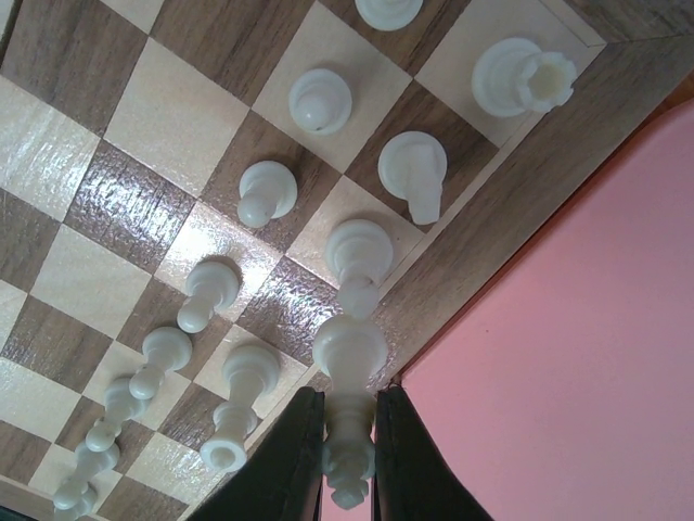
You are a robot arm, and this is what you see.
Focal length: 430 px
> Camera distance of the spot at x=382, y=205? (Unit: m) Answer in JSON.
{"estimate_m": 0.121}
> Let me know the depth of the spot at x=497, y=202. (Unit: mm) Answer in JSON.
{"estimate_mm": 120}
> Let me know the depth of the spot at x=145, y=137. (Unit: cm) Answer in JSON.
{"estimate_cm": 11.5}
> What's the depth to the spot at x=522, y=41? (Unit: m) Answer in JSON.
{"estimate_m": 0.100}
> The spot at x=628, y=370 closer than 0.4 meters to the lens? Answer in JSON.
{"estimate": true}
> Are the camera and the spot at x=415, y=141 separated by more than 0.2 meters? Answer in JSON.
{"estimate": false}
